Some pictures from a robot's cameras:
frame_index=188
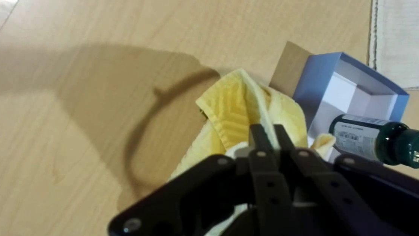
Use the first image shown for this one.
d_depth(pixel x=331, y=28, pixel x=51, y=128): 85 mm
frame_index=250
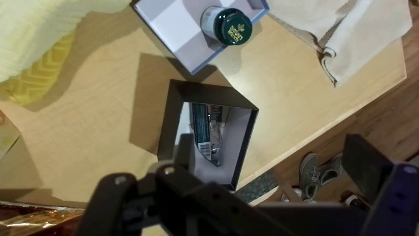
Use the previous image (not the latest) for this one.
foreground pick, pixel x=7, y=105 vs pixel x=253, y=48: Pixel x=7, y=105
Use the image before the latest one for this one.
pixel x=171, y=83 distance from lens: 296 mm
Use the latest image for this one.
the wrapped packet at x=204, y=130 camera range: 505 mm
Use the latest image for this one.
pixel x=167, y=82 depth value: 472 mm
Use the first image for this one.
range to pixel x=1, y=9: 244 mm
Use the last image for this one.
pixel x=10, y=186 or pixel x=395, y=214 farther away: Pixel x=10, y=186
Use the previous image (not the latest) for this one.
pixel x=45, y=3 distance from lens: 253 mm
